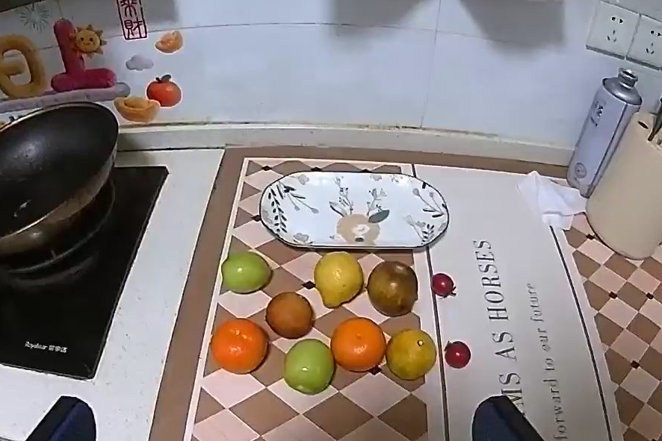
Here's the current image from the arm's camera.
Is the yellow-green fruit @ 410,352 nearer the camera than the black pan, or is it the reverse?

The yellow-green fruit

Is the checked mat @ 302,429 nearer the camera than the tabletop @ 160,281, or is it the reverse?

The checked mat

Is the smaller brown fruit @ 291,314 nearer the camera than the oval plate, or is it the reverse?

The smaller brown fruit

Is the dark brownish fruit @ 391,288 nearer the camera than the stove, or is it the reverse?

The dark brownish fruit

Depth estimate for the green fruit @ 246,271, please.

56.0 centimeters

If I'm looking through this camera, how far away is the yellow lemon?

54.3 centimeters

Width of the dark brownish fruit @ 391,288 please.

6.3 centimeters

